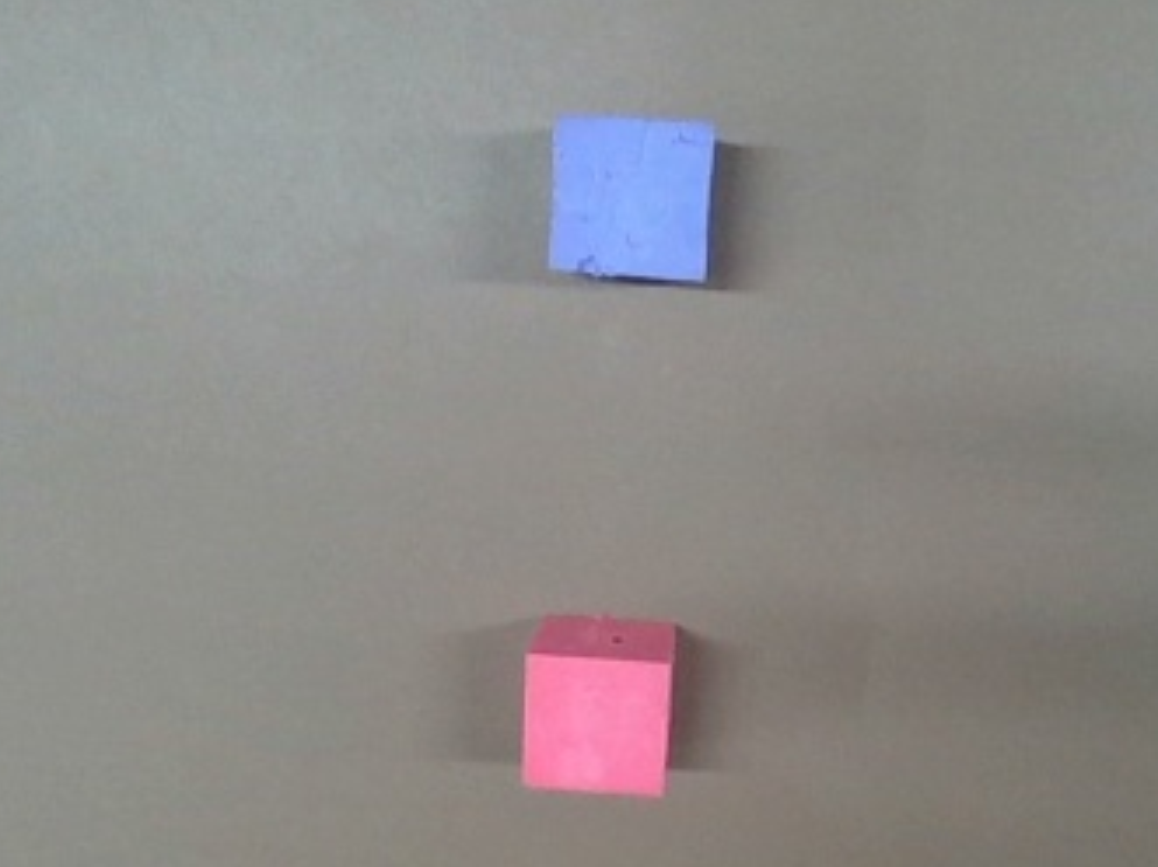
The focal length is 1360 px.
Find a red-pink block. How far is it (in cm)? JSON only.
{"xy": [596, 676], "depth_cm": 56.2}
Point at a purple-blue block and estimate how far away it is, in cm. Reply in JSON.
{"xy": [627, 173], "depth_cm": 51.7}
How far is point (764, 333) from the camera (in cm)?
58.7
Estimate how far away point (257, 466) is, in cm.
60.4
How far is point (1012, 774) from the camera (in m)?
0.627
